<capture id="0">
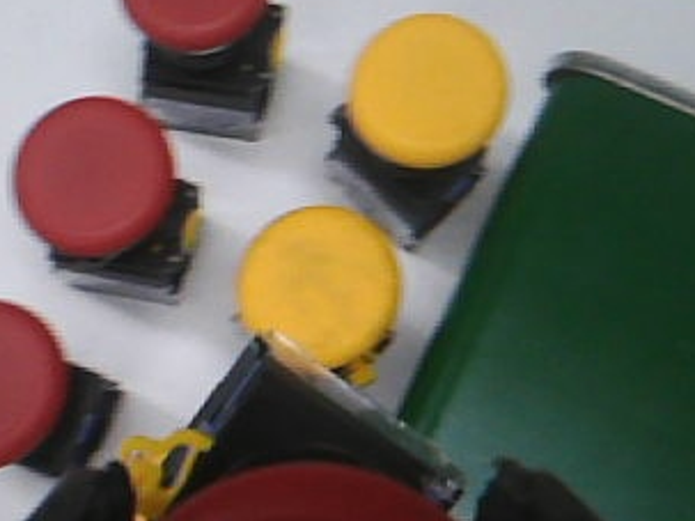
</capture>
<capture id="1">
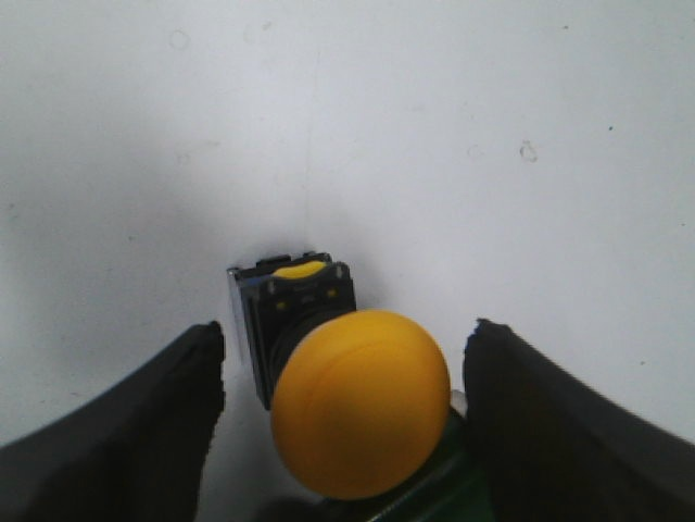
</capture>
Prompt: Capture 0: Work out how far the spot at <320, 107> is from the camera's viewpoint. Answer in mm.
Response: 347

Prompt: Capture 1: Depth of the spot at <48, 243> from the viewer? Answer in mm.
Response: 150

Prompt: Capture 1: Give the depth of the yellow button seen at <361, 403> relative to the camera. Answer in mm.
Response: 106

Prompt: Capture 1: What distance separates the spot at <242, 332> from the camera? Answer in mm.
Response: 156

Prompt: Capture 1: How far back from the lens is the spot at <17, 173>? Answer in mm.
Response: 144

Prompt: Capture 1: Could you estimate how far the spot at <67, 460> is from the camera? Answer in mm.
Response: 62

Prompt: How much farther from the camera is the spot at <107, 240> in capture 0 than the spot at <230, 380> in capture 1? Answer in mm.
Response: 82

